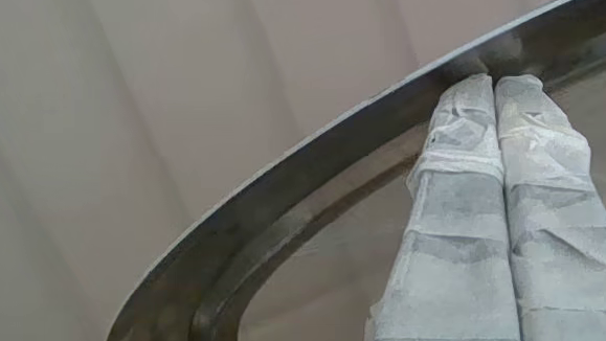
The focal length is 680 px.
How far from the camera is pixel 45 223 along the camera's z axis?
0.406 metres

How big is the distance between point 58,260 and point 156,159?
0.081 m

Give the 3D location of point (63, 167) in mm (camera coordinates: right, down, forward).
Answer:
(-125, -2, 395)

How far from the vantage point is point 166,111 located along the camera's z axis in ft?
1.261

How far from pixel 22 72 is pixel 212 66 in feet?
0.306

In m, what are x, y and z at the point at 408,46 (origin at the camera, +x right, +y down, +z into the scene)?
(0.059, -0.069, 0.373)

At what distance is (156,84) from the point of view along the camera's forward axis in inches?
14.93

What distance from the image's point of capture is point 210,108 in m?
0.384

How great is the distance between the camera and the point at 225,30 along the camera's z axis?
1.212ft

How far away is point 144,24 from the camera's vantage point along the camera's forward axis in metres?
0.368

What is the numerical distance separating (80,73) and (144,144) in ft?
0.159

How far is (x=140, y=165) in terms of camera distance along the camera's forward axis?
0.395m

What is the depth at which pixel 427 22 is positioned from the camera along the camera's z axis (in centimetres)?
36.9

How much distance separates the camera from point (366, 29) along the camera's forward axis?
1.215 ft

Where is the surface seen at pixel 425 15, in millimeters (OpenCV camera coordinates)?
(67, -86, 368)

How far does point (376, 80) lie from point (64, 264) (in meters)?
0.203
